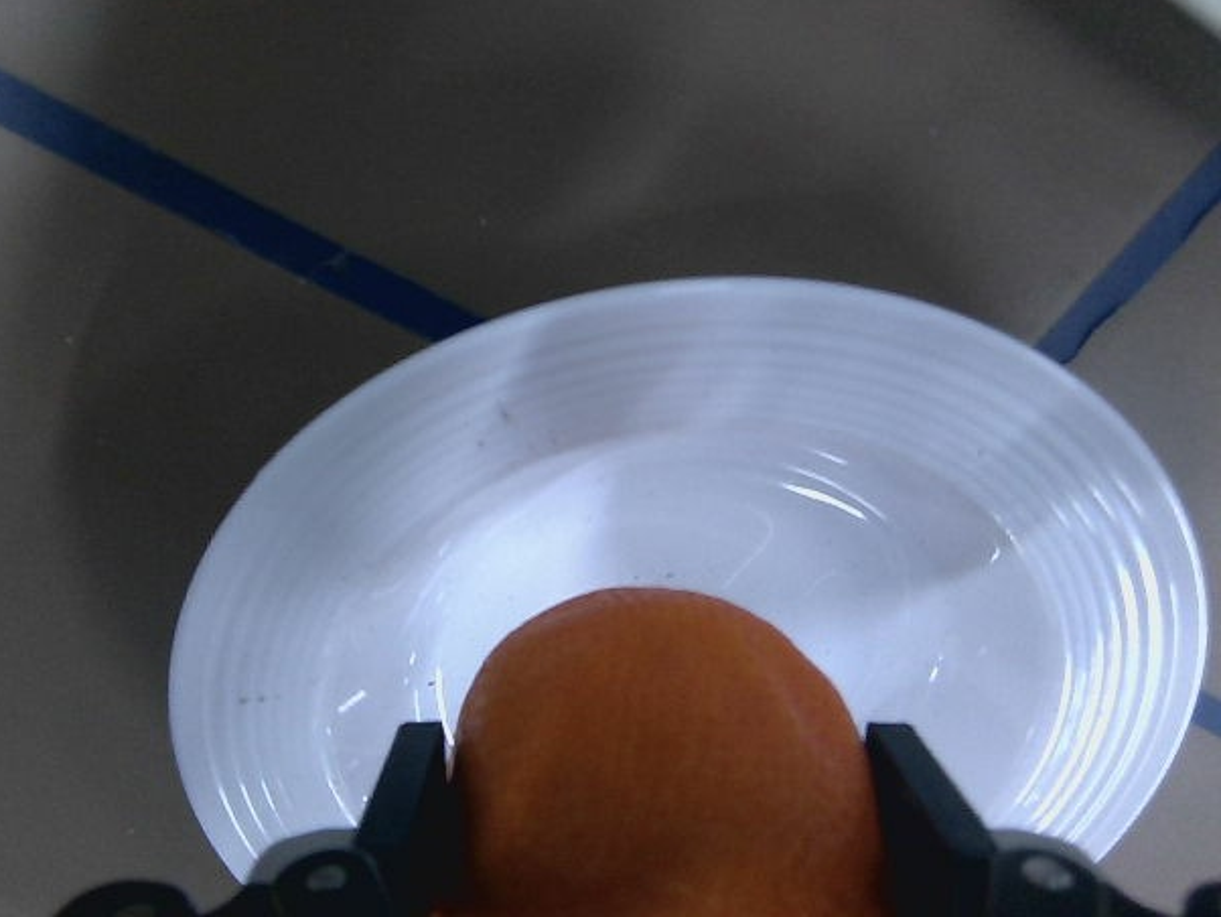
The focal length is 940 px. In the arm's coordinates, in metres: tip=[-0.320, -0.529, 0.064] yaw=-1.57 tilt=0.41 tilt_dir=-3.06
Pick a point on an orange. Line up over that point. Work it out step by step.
Orange: pixel (660, 759)
Spot straight below the gripper: (621, 553)
Gap right in the picture ≈ -0.002 m
Gap up in the picture ≈ 0.029 m (as if seen from straight overhead; perspective puts the point's pixel below the landing spot)
Picture right, in the arm's axes = (cos(yaw), sin(yaw)) = (cos(-1.57), sin(-1.57)) = (0.001, -1.000)
Picture up, in the arm's axes = (-sin(yaw), cos(yaw)) = (1.000, 0.001)
Move = gap right * picture right + gap up * picture up = -0.002 * (0.001, -1.000) + 0.029 * (1.000, 0.001) = (0.029, 0.002) m
Goal = tip + move = (-0.320, -0.529) + (0.029, 0.002) = (-0.291, -0.527) m
Length of the move = sqrt(0.029^2 + 0.002^2) = 0.029 m
Lined up to begin with (within 0.02 m)? 0.029 >= 0.02, so no
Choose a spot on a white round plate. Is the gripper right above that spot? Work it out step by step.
White round plate: pixel (858, 465)
Spot straight below the gripper: (621, 553)
Gap right in the picture ≈ 0.048 m
Gap up in the picture ≈ 0.029 m
Picture right, in the arm's axes = (cos(yaw), sin(yaw)) = (cos(-1.57), sin(-1.57)) = (0.001, -1.000)
Picture up, in the arm's axes = (-sin(yaw), cos(yaw)) = (1.000, 0.001)
Move = gap right * picture right + gap up * picture up = 0.048 * (0.001, -1.000) + 0.029 * (1.000, 0.001) = (0.029, -0.048) m
Goal = tip + move = (-0.320, -0.529) + (0.029, -0.048) = (-0.291, -0.577) m
Length of the move = sqrt(0.029^2 + (-0.048)^2) = 0.056 m
Lined up (within 0.02 m)? 0.056 >= 0.02, so no
